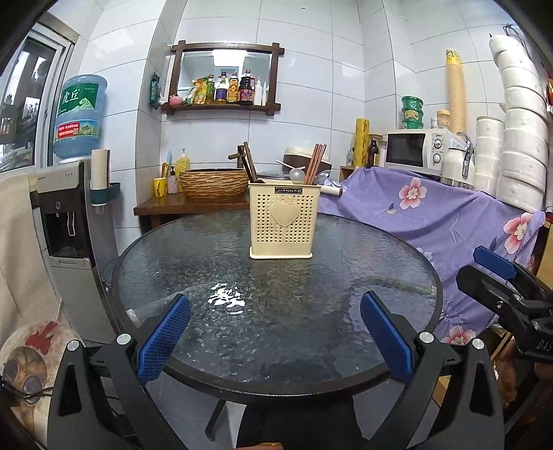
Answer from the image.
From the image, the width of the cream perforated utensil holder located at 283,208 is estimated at 0.13m.
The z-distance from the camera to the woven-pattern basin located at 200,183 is 0.92m.
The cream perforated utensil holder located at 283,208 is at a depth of 0.41m.
